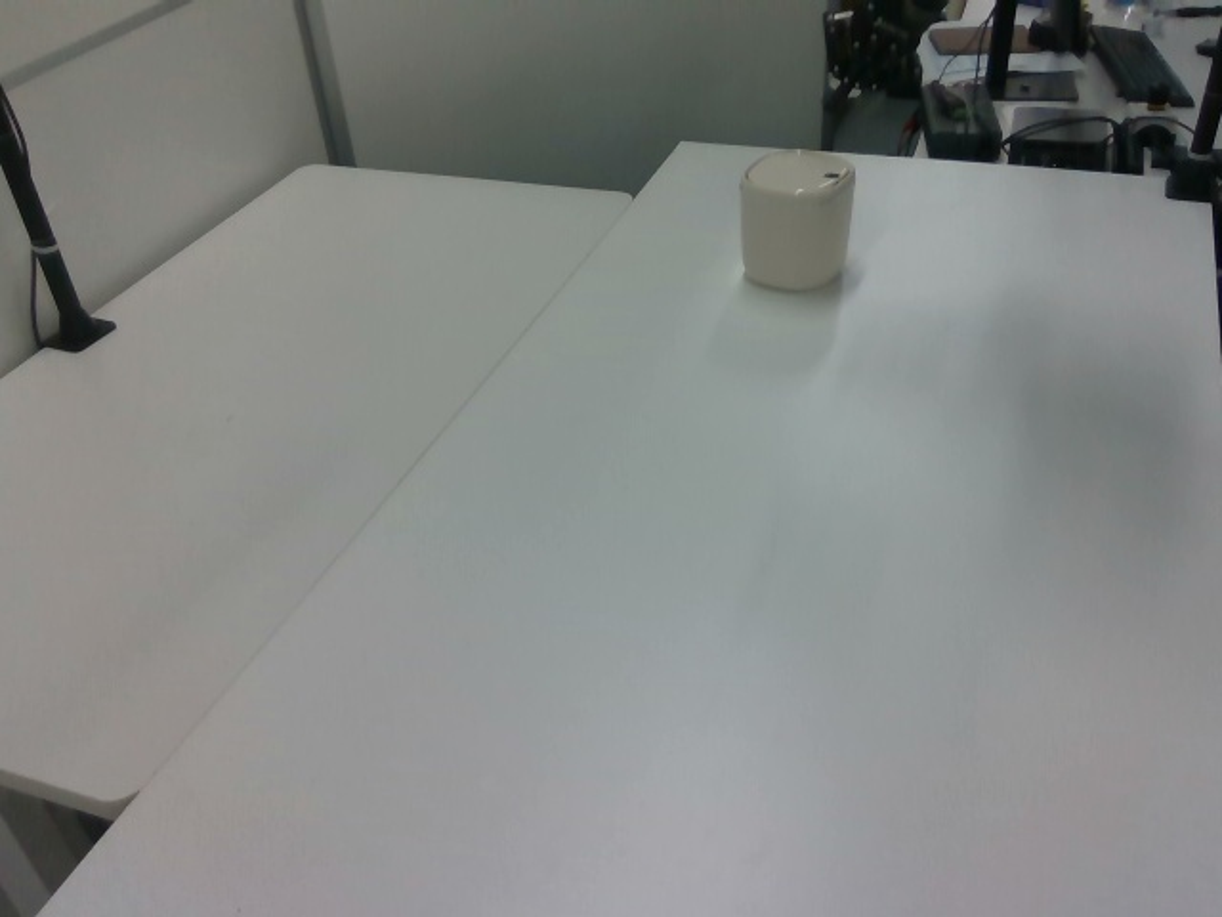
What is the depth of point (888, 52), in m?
1.244
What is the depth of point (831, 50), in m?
1.252
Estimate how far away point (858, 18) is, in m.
1.224
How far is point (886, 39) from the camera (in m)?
1.241
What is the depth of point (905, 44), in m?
1.245
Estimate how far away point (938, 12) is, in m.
1.198
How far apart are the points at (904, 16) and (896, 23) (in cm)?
1.1
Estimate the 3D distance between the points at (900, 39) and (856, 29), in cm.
4.9
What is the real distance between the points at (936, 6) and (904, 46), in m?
0.066
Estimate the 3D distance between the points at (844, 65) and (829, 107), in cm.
4.8
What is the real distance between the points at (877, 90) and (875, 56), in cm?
4.2
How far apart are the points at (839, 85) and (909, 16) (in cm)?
11.8
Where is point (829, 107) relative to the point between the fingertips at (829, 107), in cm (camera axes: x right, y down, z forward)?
-0.2, 0.4, -1.2
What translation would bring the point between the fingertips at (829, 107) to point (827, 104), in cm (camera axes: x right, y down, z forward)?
-0.5, 0.0, -1.5
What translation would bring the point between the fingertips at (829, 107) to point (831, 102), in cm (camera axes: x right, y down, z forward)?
-0.1, -0.1, -1.8
